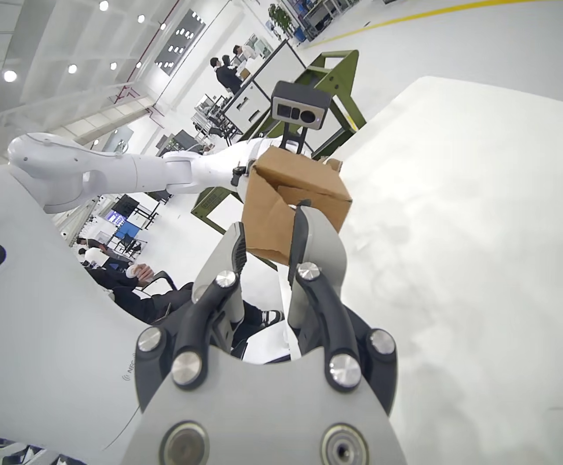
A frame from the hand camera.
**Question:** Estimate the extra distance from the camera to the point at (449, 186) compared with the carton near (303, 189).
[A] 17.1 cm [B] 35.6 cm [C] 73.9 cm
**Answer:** A

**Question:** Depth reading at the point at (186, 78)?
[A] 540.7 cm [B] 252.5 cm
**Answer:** A

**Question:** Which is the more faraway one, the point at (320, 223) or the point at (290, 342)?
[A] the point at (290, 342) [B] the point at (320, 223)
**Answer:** A

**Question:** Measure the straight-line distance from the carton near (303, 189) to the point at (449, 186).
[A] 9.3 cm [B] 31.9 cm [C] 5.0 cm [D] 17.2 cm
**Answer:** B

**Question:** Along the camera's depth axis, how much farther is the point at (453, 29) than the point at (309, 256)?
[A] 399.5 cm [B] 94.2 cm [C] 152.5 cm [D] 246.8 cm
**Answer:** C

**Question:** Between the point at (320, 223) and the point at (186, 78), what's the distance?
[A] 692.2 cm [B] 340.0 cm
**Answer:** A

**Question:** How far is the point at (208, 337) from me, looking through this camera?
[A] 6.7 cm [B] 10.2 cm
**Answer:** A

